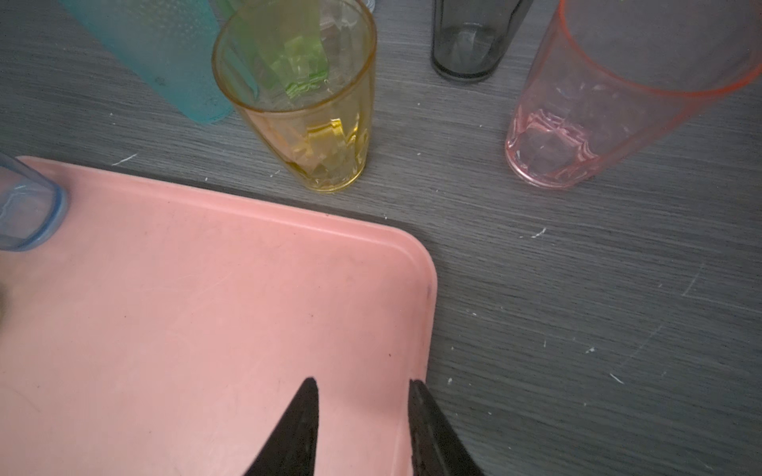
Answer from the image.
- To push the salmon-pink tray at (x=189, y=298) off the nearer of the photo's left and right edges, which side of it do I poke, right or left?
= right
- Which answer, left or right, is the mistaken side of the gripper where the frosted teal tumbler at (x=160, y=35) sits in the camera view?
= right
